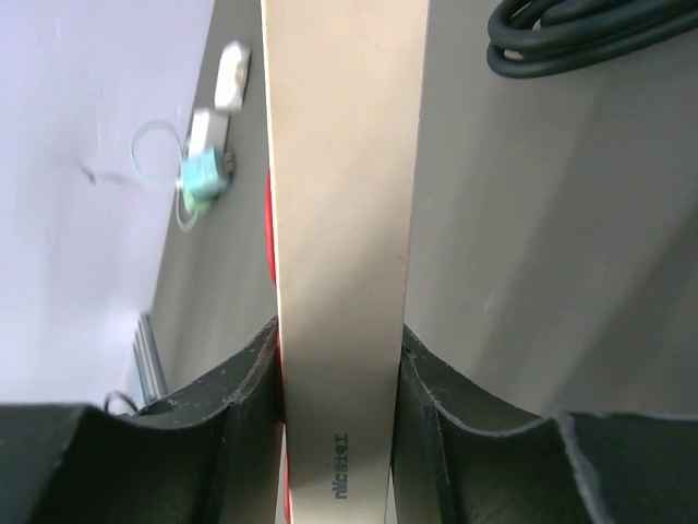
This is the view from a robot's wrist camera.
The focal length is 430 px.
[INFO] the strip at x=339, y=218 z distance from camera: 8.4 cm
[INFO] point x=633, y=361/point x=50, y=158 farther from lens: point x=50, y=158
[INFO] point x=392, y=60 depth: 7.4 cm
[INFO] point x=285, y=143 vs point x=31, y=246 closest: point x=285, y=143
[INFO] which farther point x=93, y=287 or point x=178, y=30: point x=93, y=287
